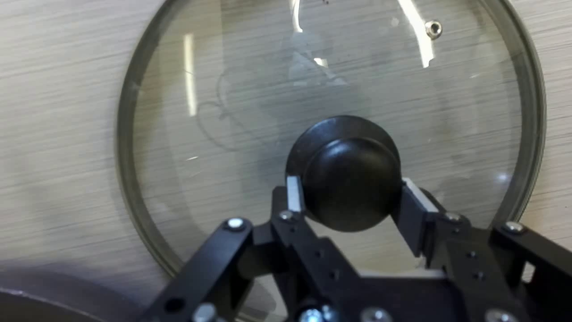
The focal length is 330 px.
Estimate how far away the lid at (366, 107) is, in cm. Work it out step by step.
True size ≈ 25.0 cm
Opposite edges: (117, 145), (541, 81)
Size in pixels = √((541 - 117)² + (145 - 81)²) = 429 px
Distance from the camera = focal length × true size / size in pixels = 330 × 25.0 / 429 = 19.2 cm
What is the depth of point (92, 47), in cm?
18.1
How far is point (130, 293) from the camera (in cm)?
22.2
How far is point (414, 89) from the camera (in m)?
0.195
